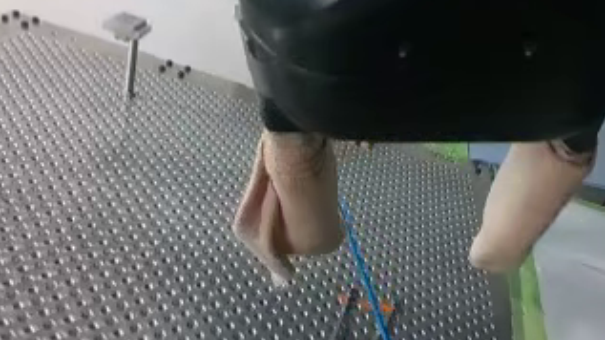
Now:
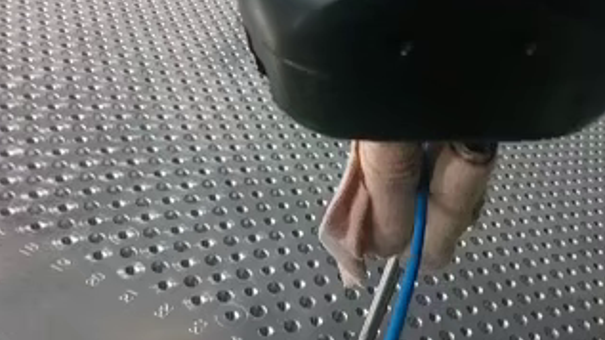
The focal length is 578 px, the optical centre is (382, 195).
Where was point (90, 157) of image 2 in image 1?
[58, 331]
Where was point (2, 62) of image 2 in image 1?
out of view
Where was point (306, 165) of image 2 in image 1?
[233, 298]
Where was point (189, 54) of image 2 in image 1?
[107, 199]
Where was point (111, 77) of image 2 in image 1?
[48, 240]
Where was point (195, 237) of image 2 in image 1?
out of view
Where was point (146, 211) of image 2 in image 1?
out of view
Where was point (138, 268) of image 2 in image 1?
out of view
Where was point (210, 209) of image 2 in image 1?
out of view
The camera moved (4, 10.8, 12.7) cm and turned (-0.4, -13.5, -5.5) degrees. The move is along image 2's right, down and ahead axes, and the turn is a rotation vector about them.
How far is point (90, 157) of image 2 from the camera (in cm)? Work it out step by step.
Same point in image 1: (58, 331)
Lens distortion: small
With the camera's turn undone = (58, 331) rotated by (0.4, 13.5, 5.5) degrees = (209, 292)
Shift in y = 292 - 157 = 135 px
Pixels from centre = 292 - 195 = 97 px
Depth = (focal length · move down - pixels from centre · move ahead) / shift = (578 · 10.8 - 97 · 12.7) / 135 = (6242.4 - 1231.9) / 135 = 5010.5 / 135 = 37.1 cm
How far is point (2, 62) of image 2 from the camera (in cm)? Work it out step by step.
Same point in image 1: out of view, so can't triangulate
Estimated depth ≈ 43.7 cm
